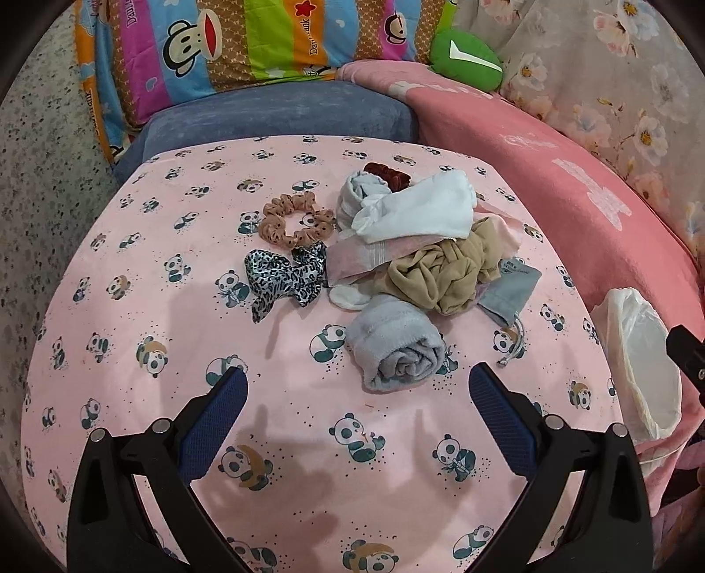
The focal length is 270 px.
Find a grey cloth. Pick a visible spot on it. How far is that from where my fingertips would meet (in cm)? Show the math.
Where the fingertips would meet: at (358, 359), depth ≈ 13.1 cm
Grey cloth: at (397, 347), depth ≈ 14.8 cm
Forward = object depth − fingertip depth = 14.8 − 13.1 = 1.7 cm
Right of the fingertips ≈ 2.2 cm
Down from the fingertips ≈ -0.2 cm
Total distance = √(forward² + right² + down²) = √(1.7² + 2.2² + (-0.2)²) = 2.8 cm
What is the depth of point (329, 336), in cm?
19.6
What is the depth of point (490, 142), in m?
0.466
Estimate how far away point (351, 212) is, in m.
0.239
